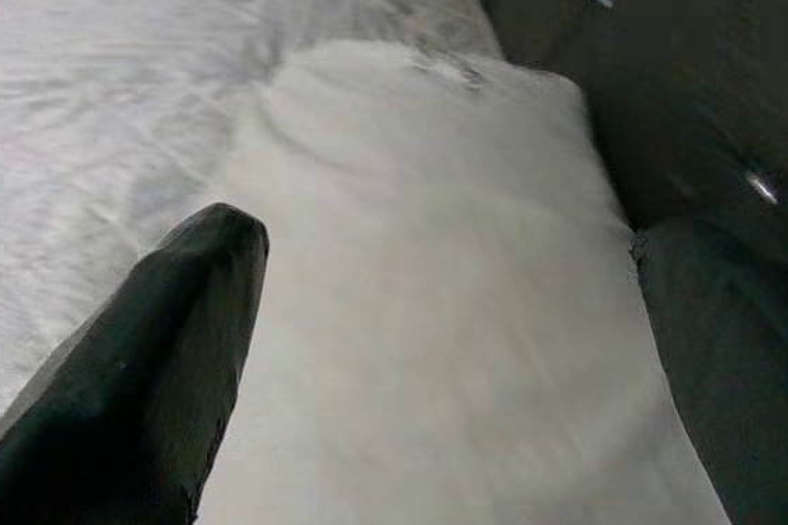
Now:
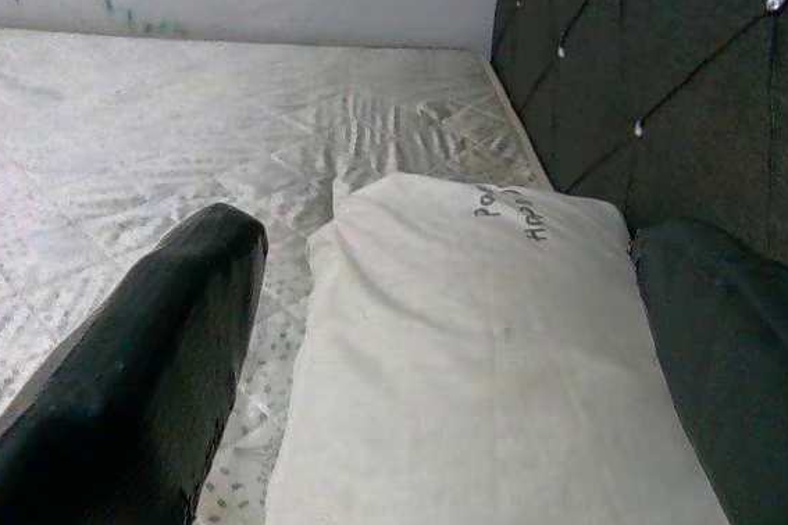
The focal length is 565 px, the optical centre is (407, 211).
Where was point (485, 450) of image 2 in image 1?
[383, 286]
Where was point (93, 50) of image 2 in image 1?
out of view
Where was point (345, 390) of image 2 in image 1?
hidden
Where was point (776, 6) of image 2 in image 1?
out of view
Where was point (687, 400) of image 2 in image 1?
on the gripper
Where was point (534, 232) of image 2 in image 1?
[473, 89]
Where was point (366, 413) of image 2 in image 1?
hidden
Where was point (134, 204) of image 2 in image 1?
[49, 86]
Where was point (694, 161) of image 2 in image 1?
[655, 12]
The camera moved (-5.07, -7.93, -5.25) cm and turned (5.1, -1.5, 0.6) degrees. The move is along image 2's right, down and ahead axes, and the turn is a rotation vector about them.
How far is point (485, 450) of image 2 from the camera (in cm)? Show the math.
Same point in image 1: (383, 286)
Lens distortion: small
With the camera's turn undone = (383, 286) rotated by (-5.1, 1.5, -0.6) degrees = (399, 338)
Parallax in y = 338 - 450 = -112 px
Pixels from centre = 338 - 211 = 127 px
Depth = (focal length * move down - pixels from centre * move ahead) / parallax = (565 * (-7.93) - 127 * (-5.25)) / (-112) = (-4480.45 - (-666.75)) / (-112) = -3813.7 / (-112) = 34.1 cm
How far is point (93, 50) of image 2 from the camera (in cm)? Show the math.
Same point in image 1: out of view, so can't triangulate
Estimated depth ~ 119.3 cm
